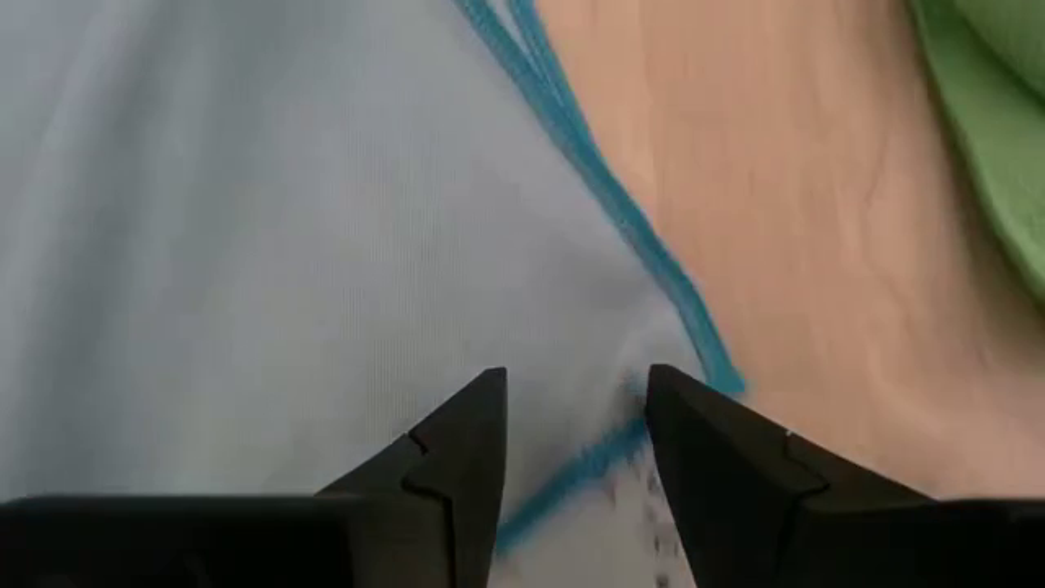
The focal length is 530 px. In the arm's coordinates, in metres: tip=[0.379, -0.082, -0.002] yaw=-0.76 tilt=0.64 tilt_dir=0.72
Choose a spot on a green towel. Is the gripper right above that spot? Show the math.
Green towel: pixel (982, 33)
Going straight down, the gripper lands at: (568, 390)
Gap right in the picture ≈ 0.108 m
Gap up in the picture ≈ 0.092 m
Picture right, in the arm's axes = (cos(yaw), sin(yaw)) = (cos(-0.76), sin(-0.76)) = (0.725, -0.689)
Picture up, in the arm's axes = (-sin(yaw), cos(yaw)) = (0.689, 0.725)
Move = gap right × picture right + gap up × picture up = 0.108 × (0.725, -0.689) + 0.092 × (0.689, 0.725) = (0.142, -0.008) m
New position = tip + move = (0.379, -0.082) + (0.142, -0.008) = (0.521, -0.090) m
Length of the move = √(0.142² + (-0.008)²) = 0.142 m
Lined up (within 0.02 m)? 0.142 ≥ 0.02, so no
